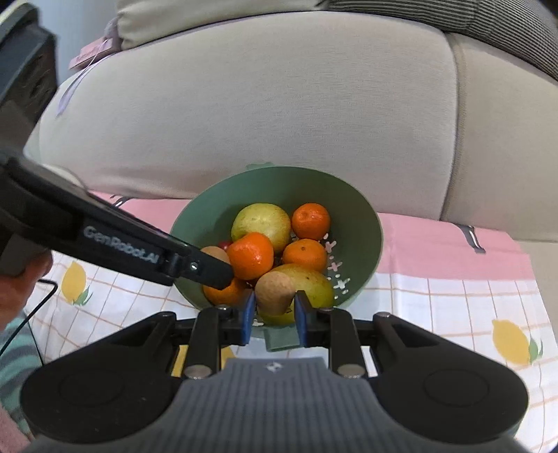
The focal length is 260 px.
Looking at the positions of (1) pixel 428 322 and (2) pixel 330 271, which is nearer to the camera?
(1) pixel 428 322

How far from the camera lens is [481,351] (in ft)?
0.54

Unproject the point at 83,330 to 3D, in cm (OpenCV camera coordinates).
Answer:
(-22.9, 11.3, 22.5)

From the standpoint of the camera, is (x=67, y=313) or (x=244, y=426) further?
(x=67, y=313)

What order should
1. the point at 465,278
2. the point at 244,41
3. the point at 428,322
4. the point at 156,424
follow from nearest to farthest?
1. the point at 156,424
2. the point at 428,322
3. the point at 465,278
4. the point at 244,41

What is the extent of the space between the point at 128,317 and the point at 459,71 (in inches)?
20.02

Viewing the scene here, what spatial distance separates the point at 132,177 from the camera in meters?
0.40

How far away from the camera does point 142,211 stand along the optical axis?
37.3 centimetres

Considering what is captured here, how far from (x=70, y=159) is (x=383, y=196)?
638 mm

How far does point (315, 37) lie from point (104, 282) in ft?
1.36

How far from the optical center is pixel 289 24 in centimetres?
26.3

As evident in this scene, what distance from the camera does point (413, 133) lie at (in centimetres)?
27.6

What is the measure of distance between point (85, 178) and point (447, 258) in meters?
0.66

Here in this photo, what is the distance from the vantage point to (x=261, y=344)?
0.21 m

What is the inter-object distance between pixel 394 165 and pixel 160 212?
0.34 meters

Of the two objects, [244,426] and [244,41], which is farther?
[244,41]

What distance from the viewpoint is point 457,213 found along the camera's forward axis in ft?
1.01

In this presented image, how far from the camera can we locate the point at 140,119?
35.1cm

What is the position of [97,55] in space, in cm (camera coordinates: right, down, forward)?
(-40.6, -40.3, 36.6)

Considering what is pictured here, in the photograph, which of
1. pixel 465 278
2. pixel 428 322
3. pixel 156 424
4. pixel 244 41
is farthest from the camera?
pixel 244 41

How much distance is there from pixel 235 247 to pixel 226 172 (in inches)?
7.29

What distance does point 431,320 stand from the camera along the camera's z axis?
0.661ft

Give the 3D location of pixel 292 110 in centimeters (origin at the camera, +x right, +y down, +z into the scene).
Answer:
(1.8, -15.8, 30.0)
